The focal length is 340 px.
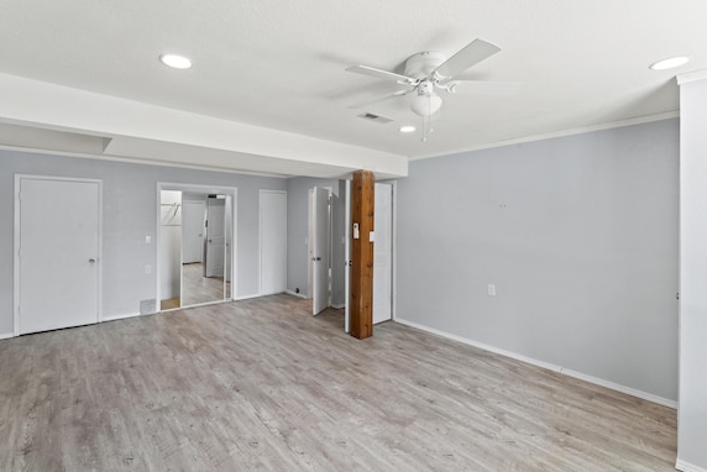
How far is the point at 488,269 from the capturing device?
4.08 metres

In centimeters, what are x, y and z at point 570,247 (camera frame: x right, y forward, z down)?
(213, 348, 11)

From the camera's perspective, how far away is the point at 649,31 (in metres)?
1.68

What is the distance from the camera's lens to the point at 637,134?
10.0 feet

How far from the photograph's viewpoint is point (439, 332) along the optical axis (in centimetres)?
457

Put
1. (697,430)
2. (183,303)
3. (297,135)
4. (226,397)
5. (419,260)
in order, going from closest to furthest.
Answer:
1. (697,430)
2. (226,397)
3. (297,135)
4. (419,260)
5. (183,303)

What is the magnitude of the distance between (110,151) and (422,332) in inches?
163

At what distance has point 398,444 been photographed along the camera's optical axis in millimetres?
2385

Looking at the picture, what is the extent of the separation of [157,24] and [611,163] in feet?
12.1

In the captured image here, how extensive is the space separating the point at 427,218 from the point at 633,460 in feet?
9.85

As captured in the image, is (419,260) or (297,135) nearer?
(297,135)

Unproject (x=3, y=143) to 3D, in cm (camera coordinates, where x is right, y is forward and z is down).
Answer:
(-411, 382, -108)

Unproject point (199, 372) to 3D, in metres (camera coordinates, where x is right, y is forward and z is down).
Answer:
(-1.52, 3.34, 1.34)

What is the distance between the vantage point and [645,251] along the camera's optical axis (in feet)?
10.1

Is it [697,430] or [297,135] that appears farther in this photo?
[297,135]

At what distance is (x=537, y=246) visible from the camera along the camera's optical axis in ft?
12.2

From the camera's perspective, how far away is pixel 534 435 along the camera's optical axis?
8.31ft

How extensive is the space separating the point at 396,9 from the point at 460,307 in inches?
143

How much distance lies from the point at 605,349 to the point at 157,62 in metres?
4.25

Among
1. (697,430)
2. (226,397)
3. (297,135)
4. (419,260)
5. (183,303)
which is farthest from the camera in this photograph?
(183,303)

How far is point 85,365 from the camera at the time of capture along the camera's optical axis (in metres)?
3.40

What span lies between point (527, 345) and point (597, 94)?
2.54 m
